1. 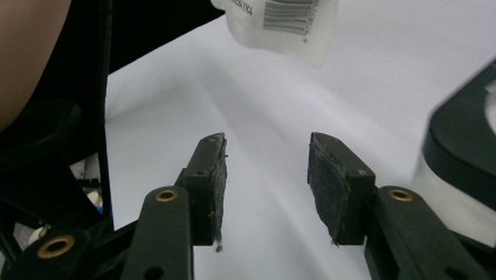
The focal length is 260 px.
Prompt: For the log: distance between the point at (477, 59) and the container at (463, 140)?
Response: ~18.2 centimeters

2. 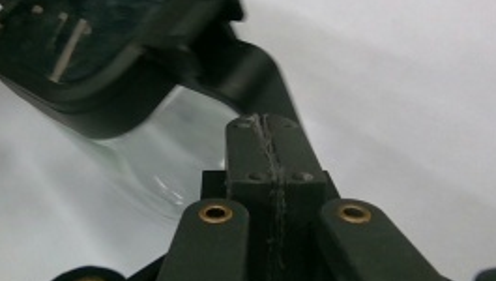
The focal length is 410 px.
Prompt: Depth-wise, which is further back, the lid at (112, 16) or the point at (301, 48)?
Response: The point at (301, 48)

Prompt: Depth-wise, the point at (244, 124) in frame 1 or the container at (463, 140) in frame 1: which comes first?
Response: The container at (463, 140) in frame 1

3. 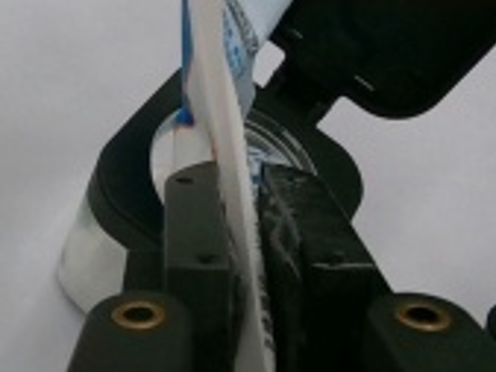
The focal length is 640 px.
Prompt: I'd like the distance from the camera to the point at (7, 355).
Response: ~21.7 centimeters

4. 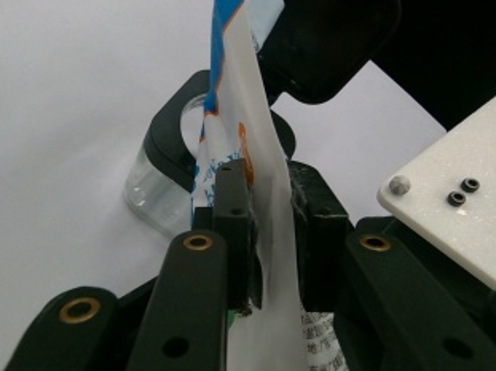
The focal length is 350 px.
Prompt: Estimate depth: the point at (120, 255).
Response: ~21.2 centimeters

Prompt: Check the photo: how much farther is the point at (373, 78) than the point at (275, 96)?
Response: ~24.2 centimeters

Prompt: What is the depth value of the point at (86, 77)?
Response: ~25.5 centimeters

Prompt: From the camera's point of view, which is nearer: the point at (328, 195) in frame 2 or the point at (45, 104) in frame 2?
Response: The point at (328, 195) in frame 2

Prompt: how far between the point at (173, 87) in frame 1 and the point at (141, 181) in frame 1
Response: ~14.0 centimeters

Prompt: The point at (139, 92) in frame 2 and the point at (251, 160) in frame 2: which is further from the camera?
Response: The point at (139, 92) in frame 2

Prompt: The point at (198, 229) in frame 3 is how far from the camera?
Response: ~9.1 centimeters

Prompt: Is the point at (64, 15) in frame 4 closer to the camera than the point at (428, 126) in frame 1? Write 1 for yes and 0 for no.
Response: 0

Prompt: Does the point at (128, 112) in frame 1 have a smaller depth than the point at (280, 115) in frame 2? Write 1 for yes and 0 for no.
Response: 0

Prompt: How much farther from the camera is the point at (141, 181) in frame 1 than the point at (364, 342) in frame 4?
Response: 15.7 centimeters

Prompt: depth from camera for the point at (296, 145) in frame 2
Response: ~8.9 centimeters

